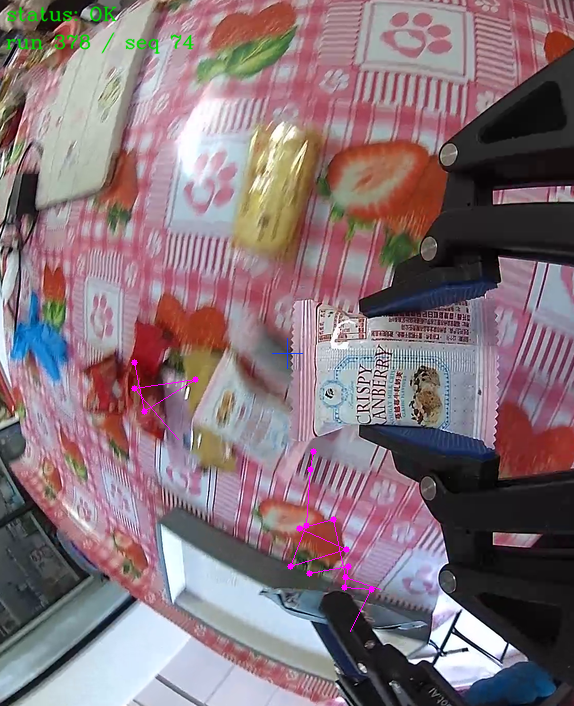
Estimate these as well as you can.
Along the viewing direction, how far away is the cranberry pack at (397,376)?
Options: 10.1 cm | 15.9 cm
10.1 cm
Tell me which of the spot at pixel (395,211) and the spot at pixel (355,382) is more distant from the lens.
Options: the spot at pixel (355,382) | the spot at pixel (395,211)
the spot at pixel (395,211)
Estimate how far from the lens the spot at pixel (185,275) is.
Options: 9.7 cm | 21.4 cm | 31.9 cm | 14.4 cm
21.4 cm
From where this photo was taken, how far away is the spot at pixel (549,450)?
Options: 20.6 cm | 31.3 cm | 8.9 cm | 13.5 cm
13.5 cm
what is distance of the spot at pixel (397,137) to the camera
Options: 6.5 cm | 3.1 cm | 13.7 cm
13.7 cm
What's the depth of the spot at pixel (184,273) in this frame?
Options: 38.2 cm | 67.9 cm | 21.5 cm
21.5 cm
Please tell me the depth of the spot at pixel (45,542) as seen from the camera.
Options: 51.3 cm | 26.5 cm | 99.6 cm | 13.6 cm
99.6 cm
